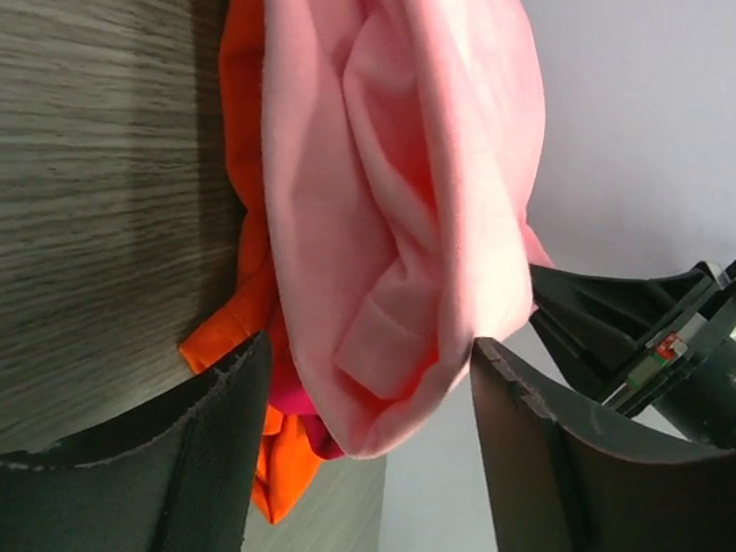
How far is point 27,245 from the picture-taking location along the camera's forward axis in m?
0.107

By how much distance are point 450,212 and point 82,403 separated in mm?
97

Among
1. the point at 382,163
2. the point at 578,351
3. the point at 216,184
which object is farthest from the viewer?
the point at 578,351

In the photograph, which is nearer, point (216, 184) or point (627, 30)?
point (216, 184)

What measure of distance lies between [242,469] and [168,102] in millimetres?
91

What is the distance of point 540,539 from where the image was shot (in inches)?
3.28

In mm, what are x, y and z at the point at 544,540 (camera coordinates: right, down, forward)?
(27, 41, 81)

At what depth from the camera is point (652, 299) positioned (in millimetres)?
292

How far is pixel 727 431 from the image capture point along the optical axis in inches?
10.11

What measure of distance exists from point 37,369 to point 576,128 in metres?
0.349

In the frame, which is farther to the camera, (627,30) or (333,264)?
(627,30)

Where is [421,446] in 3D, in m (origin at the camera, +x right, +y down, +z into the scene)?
(0.045, 0.146, 0.453)

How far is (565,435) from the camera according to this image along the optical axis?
7.6cm

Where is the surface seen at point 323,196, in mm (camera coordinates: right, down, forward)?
(-12, -21, 140)

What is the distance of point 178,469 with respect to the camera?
0.077m

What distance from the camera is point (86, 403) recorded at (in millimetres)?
126

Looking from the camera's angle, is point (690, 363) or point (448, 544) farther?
point (448, 544)

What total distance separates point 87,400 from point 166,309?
31mm

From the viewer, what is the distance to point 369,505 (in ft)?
1.234

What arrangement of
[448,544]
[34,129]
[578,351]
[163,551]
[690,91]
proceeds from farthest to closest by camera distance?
1. [448,544]
2. [690,91]
3. [578,351]
4. [34,129]
5. [163,551]

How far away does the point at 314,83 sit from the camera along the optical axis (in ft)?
0.438

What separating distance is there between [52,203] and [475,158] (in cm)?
9.5

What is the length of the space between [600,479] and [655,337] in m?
0.230
